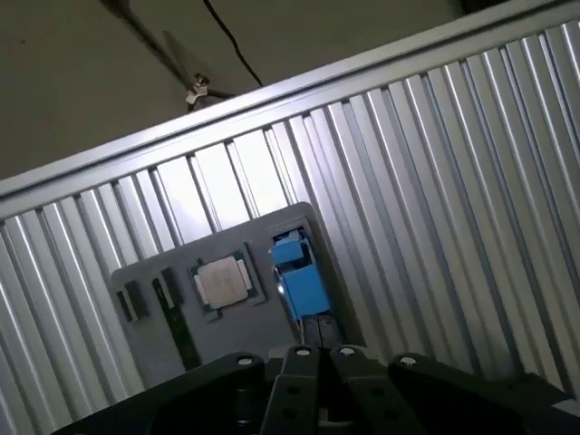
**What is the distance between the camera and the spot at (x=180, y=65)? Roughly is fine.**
110 cm

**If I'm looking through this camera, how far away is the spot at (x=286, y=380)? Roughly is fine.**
10 cm

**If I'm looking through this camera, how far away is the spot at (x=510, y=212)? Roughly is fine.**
35 cm

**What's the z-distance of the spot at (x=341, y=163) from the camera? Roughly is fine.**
34 cm

